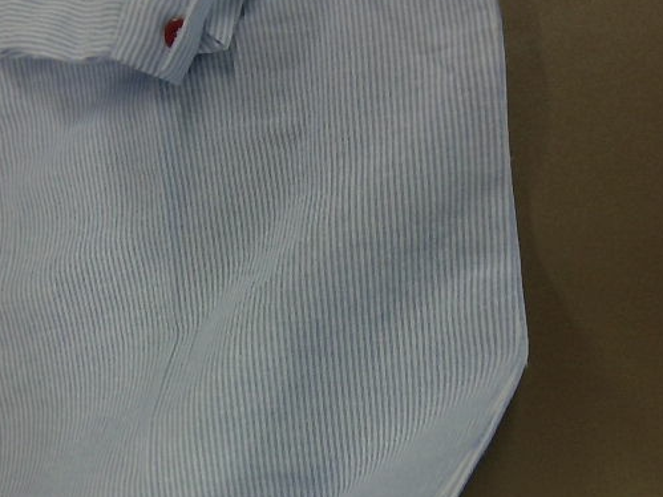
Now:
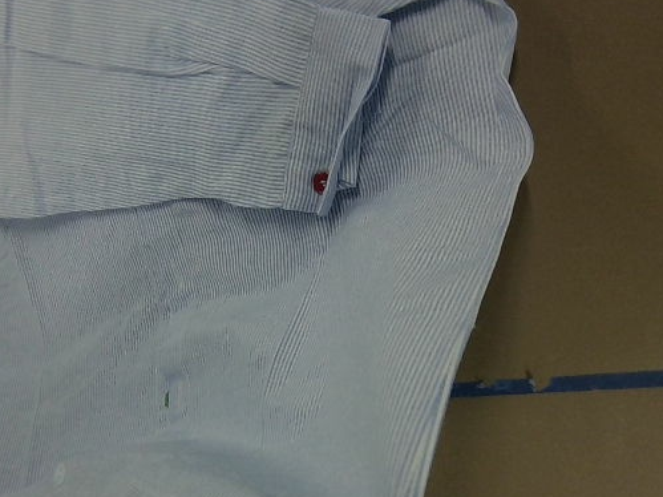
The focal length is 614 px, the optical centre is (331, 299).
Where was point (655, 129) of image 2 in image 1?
out of view
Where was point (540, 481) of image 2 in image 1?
out of view
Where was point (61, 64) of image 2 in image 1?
out of view
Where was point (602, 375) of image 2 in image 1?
out of view
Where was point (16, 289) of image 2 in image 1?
out of view
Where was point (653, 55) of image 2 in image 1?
out of view
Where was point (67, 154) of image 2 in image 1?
out of view
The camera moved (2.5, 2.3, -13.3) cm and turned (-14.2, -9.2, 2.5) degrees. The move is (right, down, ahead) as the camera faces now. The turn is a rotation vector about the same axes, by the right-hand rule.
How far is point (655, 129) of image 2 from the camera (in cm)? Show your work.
Same point in image 1: out of view, so can't triangulate
Estimated depth ≈ 31.1 cm
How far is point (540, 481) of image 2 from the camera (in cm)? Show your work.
Same point in image 1: out of view, so can't triangulate
Estimated depth ≈ 38.2 cm
